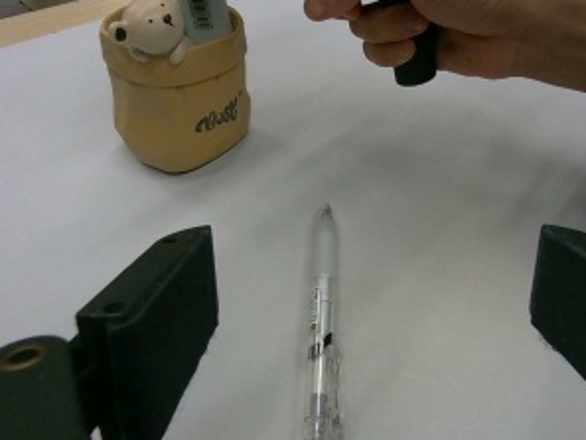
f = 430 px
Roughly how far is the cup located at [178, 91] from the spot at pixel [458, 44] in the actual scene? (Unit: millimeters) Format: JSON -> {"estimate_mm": 149}
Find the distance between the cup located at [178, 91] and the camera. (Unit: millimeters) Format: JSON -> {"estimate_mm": 235}
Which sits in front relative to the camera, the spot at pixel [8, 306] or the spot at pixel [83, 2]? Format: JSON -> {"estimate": "spot at pixel [8, 306]"}
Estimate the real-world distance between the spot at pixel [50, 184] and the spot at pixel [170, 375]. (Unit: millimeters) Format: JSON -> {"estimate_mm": 227}
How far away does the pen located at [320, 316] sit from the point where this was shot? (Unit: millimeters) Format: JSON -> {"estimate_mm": 200}
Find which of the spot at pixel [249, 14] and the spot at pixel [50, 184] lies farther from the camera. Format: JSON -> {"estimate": "spot at pixel [249, 14]"}
